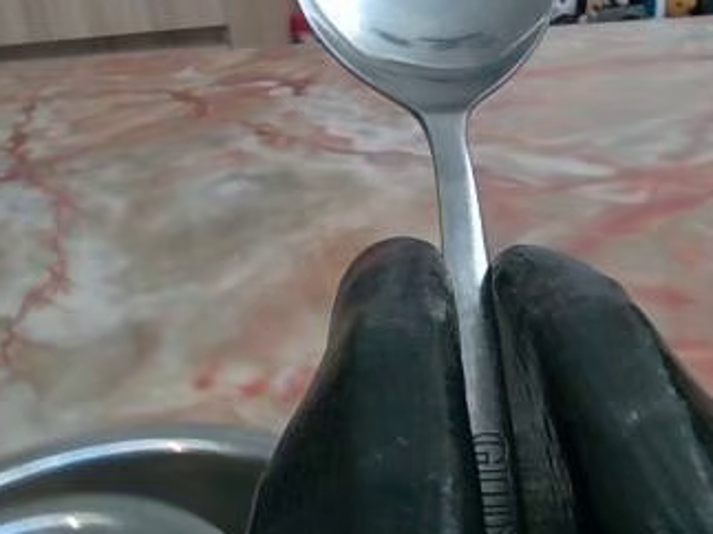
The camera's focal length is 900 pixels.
Query: how far away is pixel [546, 148] from the camera in this shot
Tell me briefly.
Result: The z-distance from the camera to pixel [546, 148] is 544 mm.
Query: the depth at pixel [3, 175]? Tell me briefly.
Result: The camera depth at pixel [3, 175] is 622 mm.
Query: Along the viewing direction, how far away is pixel [667, 243]? Tell me briefly.
Result: Along the camera's viewing axis, pixel [667, 243] is 417 mm out.
Query: Straight-line distance, pixel [3, 175] to pixel [107, 95]? Use a full sentence.
Result: A straight line from pixel [3, 175] to pixel [107, 95] would be 185 mm long.
Query: I need to know which is nearer the camera, pixel [394, 80] or pixel [380, 177]. Use a full sentence.
Result: The nearer to the camera, of pixel [394, 80] and pixel [380, 177], is pixel [394, 80].
